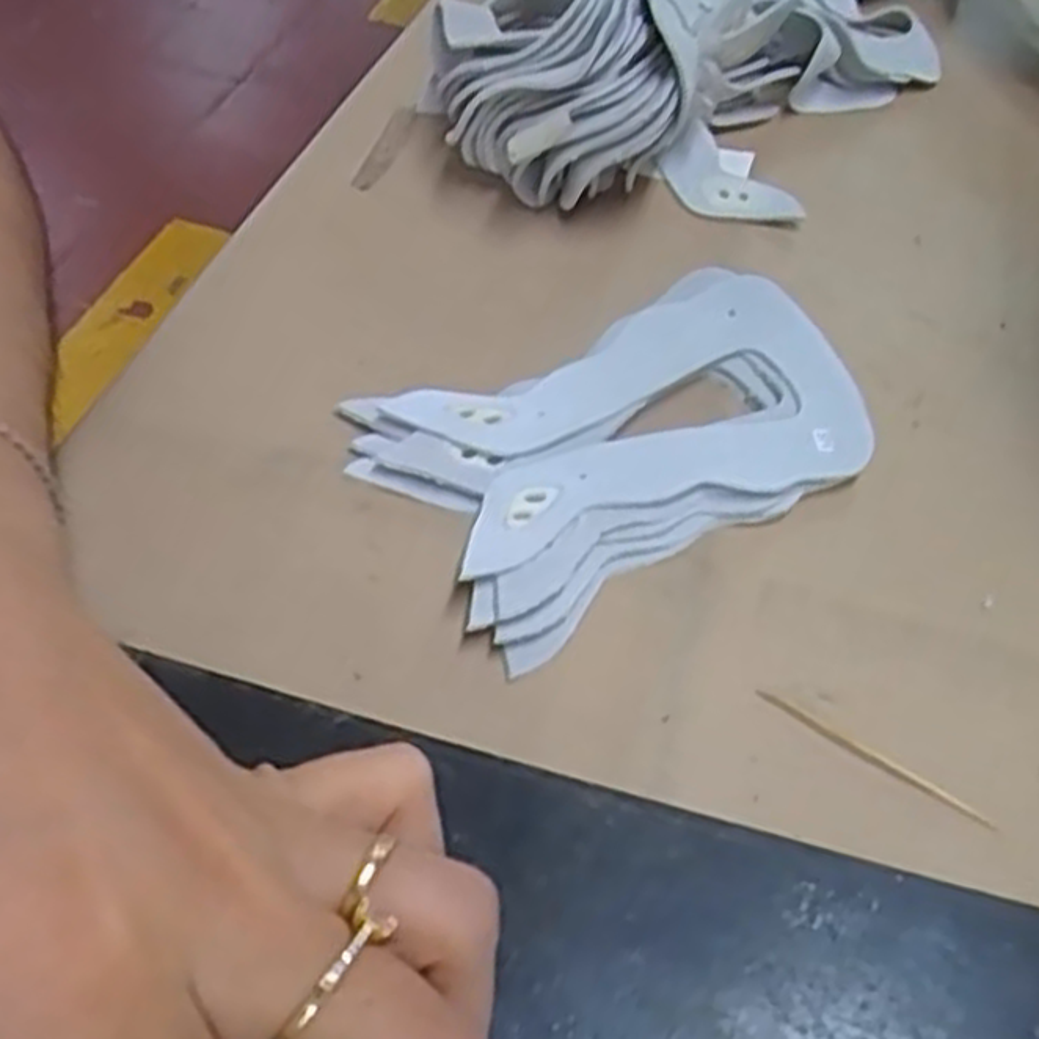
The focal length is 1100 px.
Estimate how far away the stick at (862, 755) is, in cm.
25.4
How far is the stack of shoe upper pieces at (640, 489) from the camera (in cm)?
30.5
